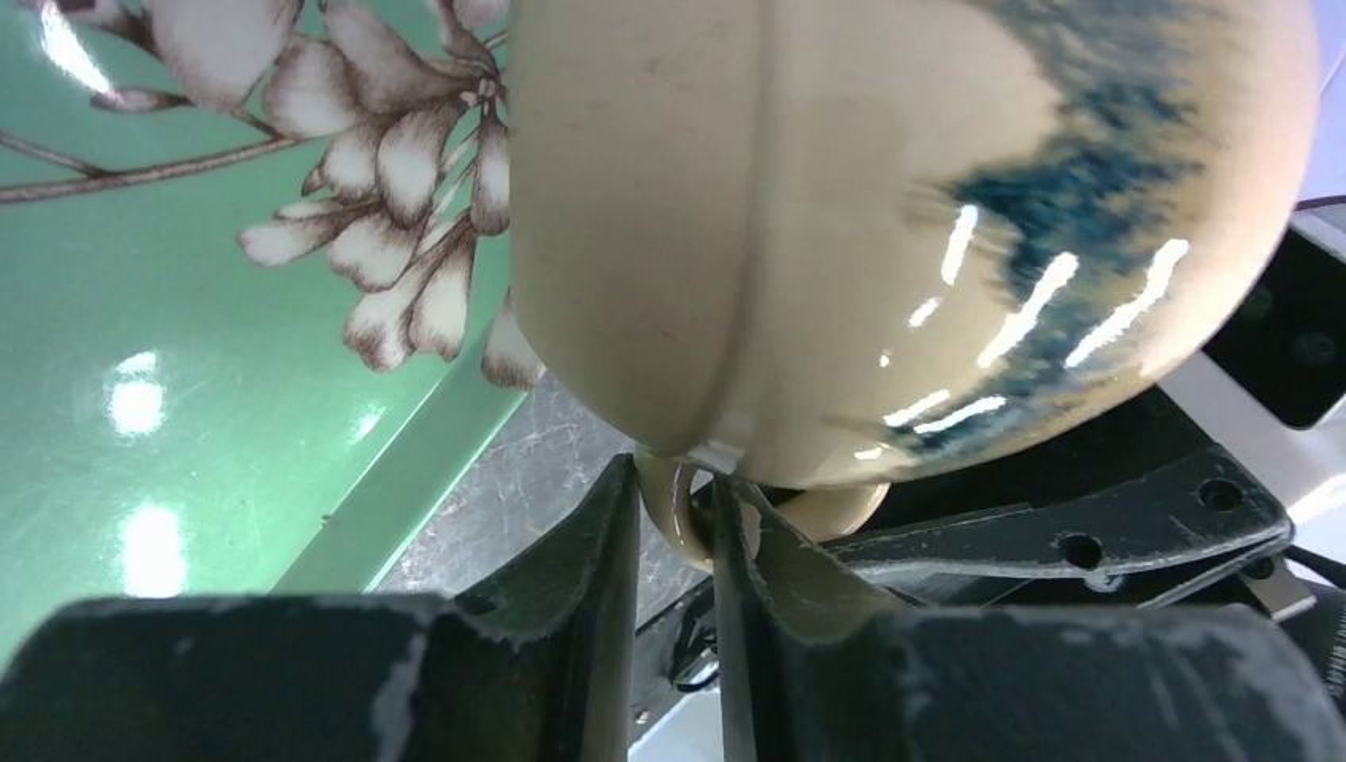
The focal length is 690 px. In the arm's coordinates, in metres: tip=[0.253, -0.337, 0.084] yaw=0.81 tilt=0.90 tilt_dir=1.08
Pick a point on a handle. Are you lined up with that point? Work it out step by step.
Handle: pixel (686, 516)
Spot straight below the gripper: (488, 359)
Gap right in the image ≈ -0.013 m (as if seen from straight overhead; perspective puts the point's pixel right of the landing spot)
Gap up in the image ≈ 0.007 m (as if seen from straight overhead; perspective puts the point's pixel below the landing spot)
Image right, in the arm's axes = (cos(yaw), sin(yaw)) = (cos(0.81), sin(0.81)) = (0.689, 0.724)
Image up, in the arm's axes = (-sin(yaw), cos(yaw)) = (-0.724, 0.689)
Move = gap right · image right + gap up · image up = -0.013 · (0.689, 0.724) + 0.007 · (-0.724, 0.689) = (-0.014, -0.005) m
Goal = tip + move = (0.253, -0.337) + (-0.014, -0.005) = (0.239, -0.342) m
Distance to move = √((-0.014)² + (-0.005)²) = 0.015 m
Lined up (within 0.02 m)? 0.015 < 0.02, so yes
